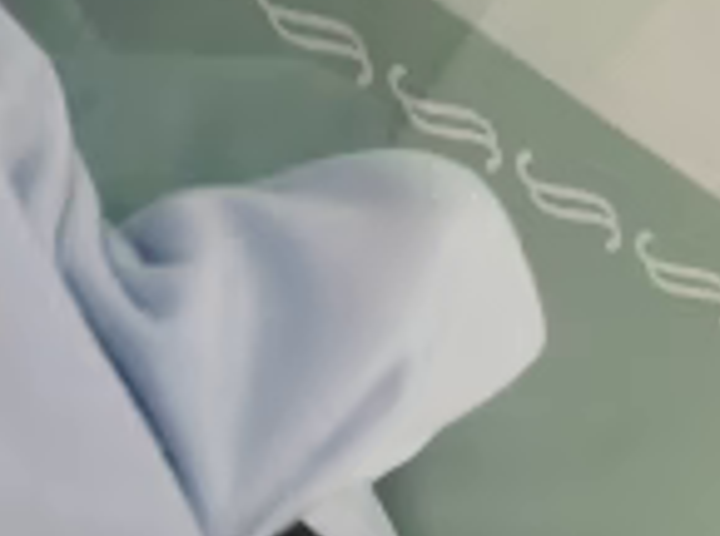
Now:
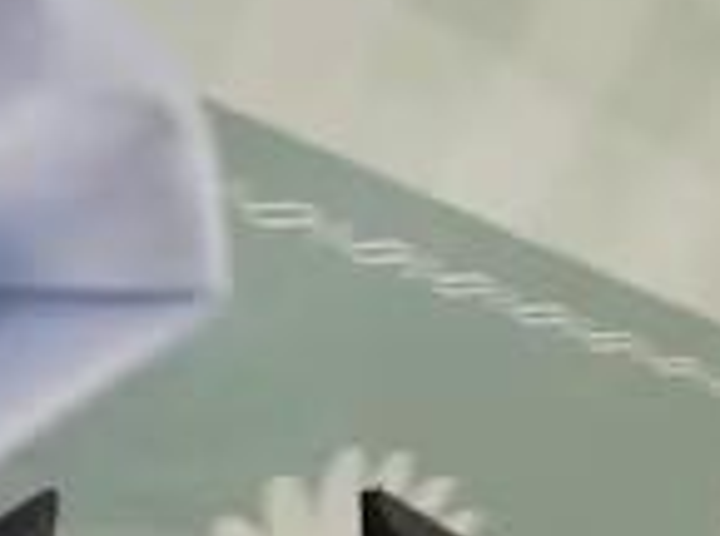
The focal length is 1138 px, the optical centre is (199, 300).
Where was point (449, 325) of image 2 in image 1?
out of view
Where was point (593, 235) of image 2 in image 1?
out of view
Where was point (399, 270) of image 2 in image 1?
out of view
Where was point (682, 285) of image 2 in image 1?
out of view
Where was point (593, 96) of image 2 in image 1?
out of view
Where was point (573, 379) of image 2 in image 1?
out of view
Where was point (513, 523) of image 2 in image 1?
out of view
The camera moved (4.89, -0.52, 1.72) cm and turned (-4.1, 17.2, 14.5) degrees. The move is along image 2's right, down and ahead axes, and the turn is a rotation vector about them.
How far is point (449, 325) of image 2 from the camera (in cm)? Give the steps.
Match in image 1: out of view, so can't triangulate
Depth ≈ 33.7 cm
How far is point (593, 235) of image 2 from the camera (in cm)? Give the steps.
Match in image 1: out of view, so can't triangulate
Depth ≈ 34.8 cm
